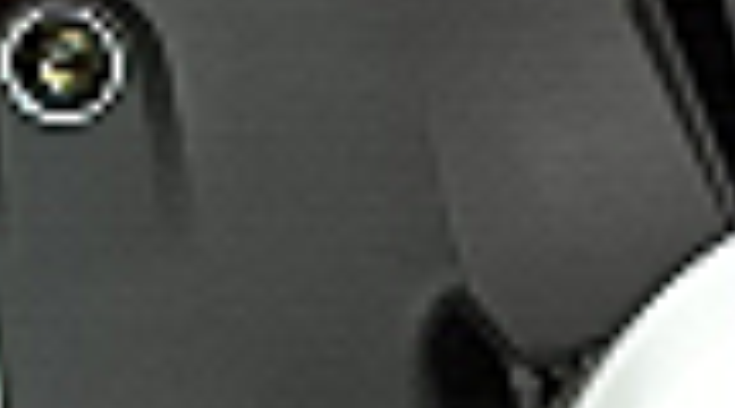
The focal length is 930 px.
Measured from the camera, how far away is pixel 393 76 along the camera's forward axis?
47.2 cm

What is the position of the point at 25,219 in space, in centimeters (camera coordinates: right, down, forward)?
(-15.2, 0.7, 40.3)

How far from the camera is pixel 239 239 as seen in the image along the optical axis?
0.425 meters

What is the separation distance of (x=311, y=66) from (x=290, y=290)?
4.39 inches

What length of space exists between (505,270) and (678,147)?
0.475 feet

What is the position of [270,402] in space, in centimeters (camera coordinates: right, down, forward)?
(-4.3, 8.9, 40.6)

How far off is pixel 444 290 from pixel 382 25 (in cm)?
13.7

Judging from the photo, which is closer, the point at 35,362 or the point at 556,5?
the point at 35,362

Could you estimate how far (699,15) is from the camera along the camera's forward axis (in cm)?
56.4

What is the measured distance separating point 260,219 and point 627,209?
0.683 ft

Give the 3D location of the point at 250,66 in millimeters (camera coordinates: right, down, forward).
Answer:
(-56, -65, 448)

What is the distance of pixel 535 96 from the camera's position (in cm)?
51.1

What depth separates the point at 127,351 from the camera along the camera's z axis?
1.306 feet

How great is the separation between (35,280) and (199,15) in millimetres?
147

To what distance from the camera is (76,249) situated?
0.405 metres

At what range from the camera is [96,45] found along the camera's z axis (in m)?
0.427

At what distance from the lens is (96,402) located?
388mm

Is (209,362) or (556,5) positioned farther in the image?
(556,5)

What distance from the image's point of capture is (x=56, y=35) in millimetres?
423

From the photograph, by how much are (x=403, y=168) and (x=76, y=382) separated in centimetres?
18.5
